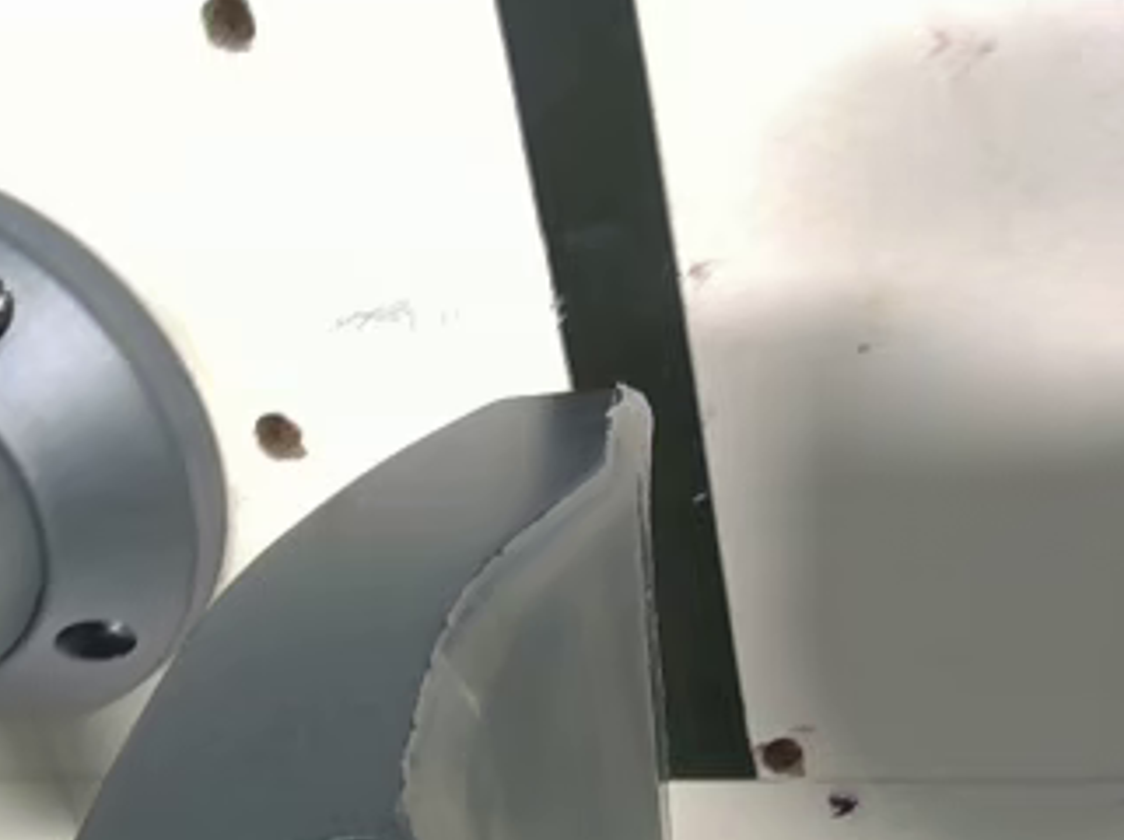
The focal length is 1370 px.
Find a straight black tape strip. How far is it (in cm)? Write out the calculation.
Pixel: (607, 285)
Edge pixels: (562, 345), (683, 325)
Span in pixels = sqrt((683 - 562)^2 + (345 - 325)^2) = 123 px
Actual span: about 1.9 cm
Distance = focal length * actual span / span in pixels = 1370 * 1.9 / 123 = 21.2 cm
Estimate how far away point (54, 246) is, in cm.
21.7
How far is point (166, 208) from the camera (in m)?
0.22
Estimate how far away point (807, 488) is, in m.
0.22
